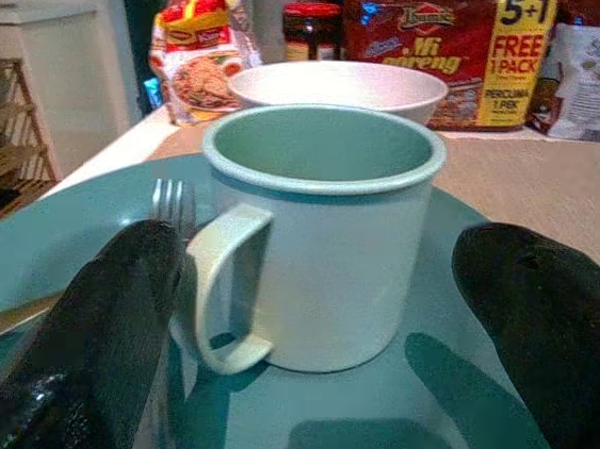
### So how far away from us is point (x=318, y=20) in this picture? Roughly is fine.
About 17 in.

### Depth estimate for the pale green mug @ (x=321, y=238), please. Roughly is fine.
Its depth is about 5 in.

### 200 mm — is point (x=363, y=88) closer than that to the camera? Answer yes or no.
no

